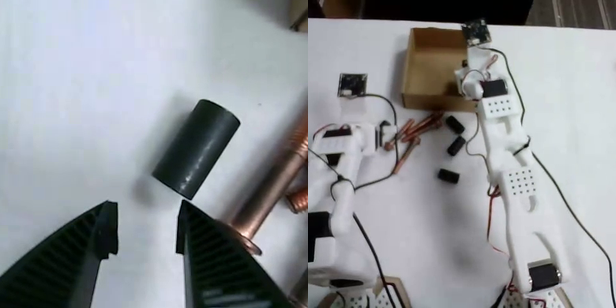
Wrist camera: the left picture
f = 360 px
The camera sees the loose sleeve at (x=197, y=148) at a depth of 131 millimetres.
In this image, the depth of pixel (x=222, y=145) is roughly 133 millimetres.
Comparing pixel (x=181, y=276) with pixel (x=212, y=232), the nearer to the camera is pixel (x=212, y=232).
In this image, the depth of pixel (x=265, y=96) is roughly 149 millimetres.
The direct distance between pixel (x=222, y=145) and pixel (x=302, y=47) works out to 57 millimetres.
Seen from the camera, pixel (x=223, y=94) lies at a depth of 150 millimetres.
The distance separating the loose sleeve at (x=197, y=148) and pixel (x=265, y=96) is roughly 41 millimetres.
Seen from the camera, pixel (x=302, y=47) lies at a depth of 151 millimetres.
